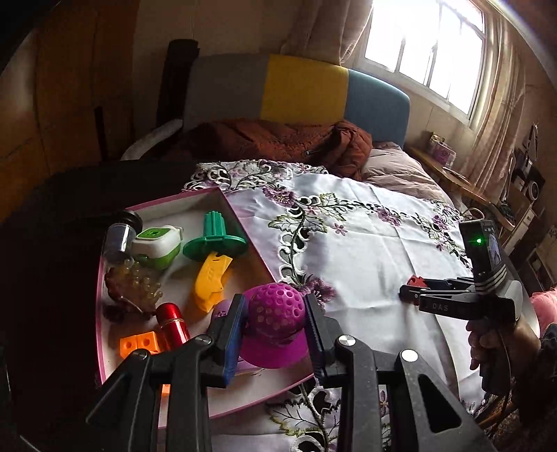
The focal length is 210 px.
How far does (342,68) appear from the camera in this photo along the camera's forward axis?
72.7 cm

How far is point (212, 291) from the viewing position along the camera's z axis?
0.198m

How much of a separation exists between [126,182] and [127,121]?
1.035 metres

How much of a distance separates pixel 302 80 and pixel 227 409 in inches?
42.64

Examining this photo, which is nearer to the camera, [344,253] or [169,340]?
[169,340]

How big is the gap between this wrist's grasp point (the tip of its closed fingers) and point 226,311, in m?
0.073

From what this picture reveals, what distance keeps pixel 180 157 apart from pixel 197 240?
60.8 cm

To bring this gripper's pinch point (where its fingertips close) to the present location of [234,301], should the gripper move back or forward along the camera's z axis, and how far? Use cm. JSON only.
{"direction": "back", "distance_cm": 2.2}

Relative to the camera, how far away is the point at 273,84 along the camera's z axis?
0.767 meters

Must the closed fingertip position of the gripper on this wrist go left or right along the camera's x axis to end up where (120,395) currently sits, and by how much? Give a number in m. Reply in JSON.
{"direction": "left", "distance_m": 0.052}

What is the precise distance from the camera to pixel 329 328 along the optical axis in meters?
0.087

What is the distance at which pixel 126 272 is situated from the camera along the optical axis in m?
0.162

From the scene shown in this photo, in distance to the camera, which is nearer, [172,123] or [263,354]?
[263,354]

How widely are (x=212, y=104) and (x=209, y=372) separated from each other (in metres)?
1.051

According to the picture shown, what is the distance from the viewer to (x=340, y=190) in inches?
17.65

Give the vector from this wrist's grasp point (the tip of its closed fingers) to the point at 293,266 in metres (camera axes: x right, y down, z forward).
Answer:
(0.025, -0.004, 0.145)

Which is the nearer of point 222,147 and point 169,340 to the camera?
point 169,340

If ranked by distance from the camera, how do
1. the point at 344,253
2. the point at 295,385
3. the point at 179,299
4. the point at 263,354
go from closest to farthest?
the point at 263,354 → the point at 295,385 → the point at 179,299 → the point at 344,253

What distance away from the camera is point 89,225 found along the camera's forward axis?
27.6 centimetres

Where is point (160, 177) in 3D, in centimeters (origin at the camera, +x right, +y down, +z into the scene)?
(-24.5, -14.3, 40.2)

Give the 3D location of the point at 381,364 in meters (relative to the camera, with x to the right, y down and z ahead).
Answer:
(0.042, 0.047, 0.066)

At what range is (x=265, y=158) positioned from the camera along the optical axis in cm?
61.0

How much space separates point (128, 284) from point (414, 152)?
1.431 m

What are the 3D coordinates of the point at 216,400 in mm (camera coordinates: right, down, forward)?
(-50, 137, 144)

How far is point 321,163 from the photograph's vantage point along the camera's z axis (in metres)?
0.677

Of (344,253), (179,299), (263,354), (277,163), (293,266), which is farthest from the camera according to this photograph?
(277,163)

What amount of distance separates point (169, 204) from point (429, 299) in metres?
0.378
